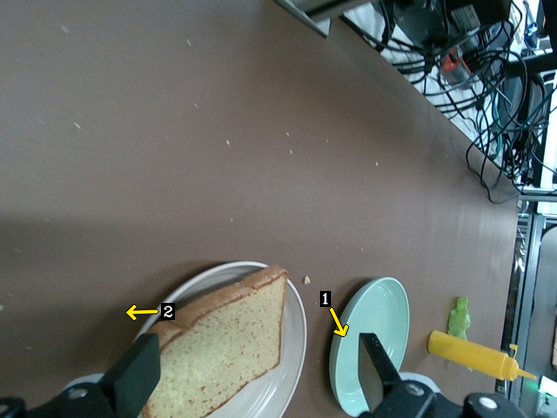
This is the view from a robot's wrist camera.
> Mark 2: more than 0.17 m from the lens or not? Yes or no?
yes
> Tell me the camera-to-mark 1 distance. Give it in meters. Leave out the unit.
0.438
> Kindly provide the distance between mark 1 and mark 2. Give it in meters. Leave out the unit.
0.281
